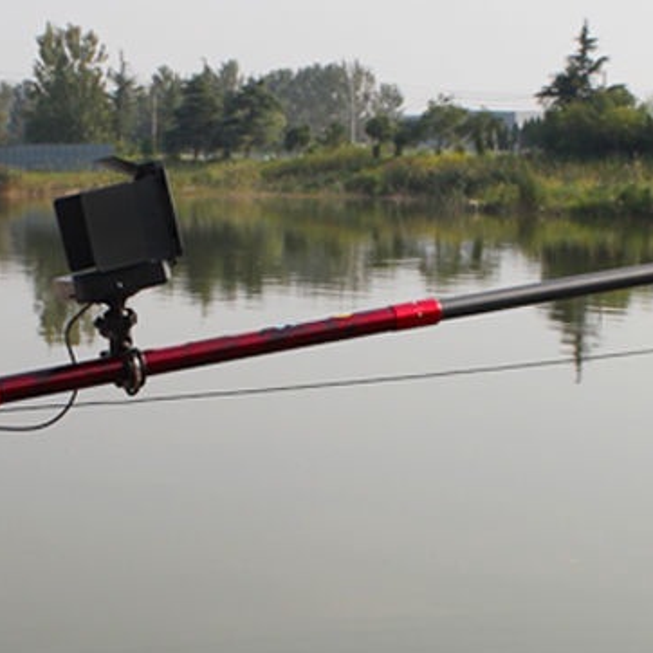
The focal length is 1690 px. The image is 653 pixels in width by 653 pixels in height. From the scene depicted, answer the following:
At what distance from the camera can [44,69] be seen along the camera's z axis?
66.7 meters

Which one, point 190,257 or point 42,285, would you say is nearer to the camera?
point 42,285

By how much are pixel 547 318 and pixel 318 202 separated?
29303mm

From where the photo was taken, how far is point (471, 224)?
1250 inches

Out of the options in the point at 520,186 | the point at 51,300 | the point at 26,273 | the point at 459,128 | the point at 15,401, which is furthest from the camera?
the point at 459,128

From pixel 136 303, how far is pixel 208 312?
1.06 metres

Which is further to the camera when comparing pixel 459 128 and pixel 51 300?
pixel 459 128

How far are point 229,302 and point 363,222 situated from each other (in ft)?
53.1

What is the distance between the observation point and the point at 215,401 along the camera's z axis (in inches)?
395

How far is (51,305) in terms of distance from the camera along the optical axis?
49.9 feet

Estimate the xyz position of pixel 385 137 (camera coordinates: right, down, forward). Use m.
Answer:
(1.77, -5.73, 51.77)

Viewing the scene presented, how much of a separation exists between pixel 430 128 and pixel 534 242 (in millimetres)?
26481

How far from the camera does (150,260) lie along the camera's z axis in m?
1.89

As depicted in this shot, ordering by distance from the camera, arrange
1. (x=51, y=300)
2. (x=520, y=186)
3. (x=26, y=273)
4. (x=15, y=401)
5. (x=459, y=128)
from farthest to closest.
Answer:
(x=459, y=128), (x=520, y=186), (x=26, y=273), (x=51, y=300), (x=15, y=401)

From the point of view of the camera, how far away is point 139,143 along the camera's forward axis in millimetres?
65958

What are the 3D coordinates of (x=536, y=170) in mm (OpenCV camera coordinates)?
(4953, -3683, 40337)

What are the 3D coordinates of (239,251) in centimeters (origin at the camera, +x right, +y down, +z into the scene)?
(-120, -103, 2322)

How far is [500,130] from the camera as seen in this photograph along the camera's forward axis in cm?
5013

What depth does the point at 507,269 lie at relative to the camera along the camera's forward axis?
20.4m

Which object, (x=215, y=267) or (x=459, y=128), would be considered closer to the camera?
(x=215, y=267)

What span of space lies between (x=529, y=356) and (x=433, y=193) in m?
30.4

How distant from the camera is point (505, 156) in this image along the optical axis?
142 feet

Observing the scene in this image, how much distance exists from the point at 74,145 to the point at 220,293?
159ft
